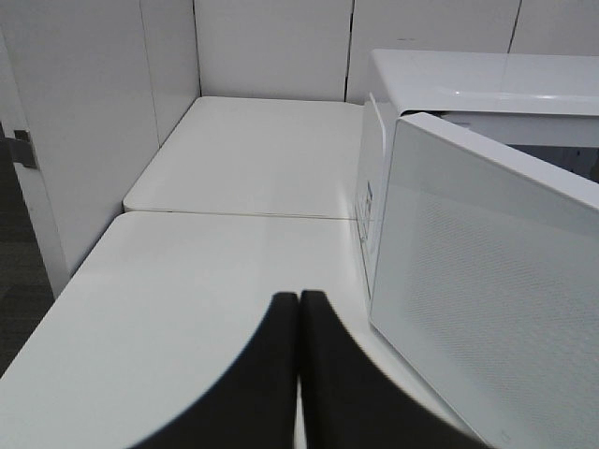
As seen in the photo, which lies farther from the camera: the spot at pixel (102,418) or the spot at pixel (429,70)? The spot at pixel (429,70).
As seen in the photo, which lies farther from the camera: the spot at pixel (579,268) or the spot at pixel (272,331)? The spot at pixel (579,268).
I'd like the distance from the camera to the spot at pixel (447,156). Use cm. 36.3 centimeters.
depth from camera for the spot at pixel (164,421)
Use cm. 39.4 centimeters.
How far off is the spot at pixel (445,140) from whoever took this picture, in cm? 36.2 centimeters.
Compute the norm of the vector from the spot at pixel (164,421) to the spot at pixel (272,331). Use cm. 35.5 centimeters.
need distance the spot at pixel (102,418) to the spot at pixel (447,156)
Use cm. 35.8 centimeters.
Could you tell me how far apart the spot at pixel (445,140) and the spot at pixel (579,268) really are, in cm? 13.1 centimeters.
